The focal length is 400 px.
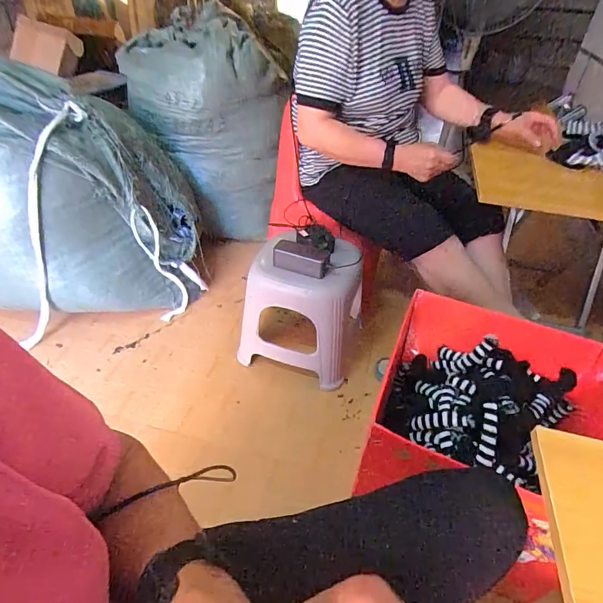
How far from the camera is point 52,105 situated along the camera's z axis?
44.92 inches

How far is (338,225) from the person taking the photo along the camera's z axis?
128.3 centimetres

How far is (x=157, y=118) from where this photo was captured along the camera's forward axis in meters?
1.484

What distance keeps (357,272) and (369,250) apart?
0.357 m

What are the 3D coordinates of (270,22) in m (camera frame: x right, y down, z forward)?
(-0.146, -1.331, 1.908)

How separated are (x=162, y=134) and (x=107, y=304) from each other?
0.690 metres

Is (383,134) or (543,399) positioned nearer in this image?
(543,399)

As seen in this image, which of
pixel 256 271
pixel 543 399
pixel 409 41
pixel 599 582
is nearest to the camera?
pixel 599 582

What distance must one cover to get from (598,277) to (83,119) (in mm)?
1651

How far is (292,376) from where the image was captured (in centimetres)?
114.8

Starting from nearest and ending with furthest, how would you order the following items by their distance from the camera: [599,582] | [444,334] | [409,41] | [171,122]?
[599,582] → [444,334] → [409,41] → [171,122]

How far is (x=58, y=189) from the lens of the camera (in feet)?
3.494

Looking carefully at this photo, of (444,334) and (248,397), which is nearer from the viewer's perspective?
(444,334)

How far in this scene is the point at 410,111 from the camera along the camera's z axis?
1.106 m

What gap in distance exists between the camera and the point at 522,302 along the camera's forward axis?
1.465 metres

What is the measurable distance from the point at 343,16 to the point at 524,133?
0.572m

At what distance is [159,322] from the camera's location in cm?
131.8

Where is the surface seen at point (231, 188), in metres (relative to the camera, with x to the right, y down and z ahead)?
(-0.286, -0.459, 1.627)

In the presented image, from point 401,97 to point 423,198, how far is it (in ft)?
1.116

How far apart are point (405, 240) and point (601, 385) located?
0.648m

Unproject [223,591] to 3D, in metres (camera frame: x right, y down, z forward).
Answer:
(-0.041, 0.154, 0.212)

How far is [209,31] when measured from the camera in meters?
1.582

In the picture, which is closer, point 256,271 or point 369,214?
point 256,271
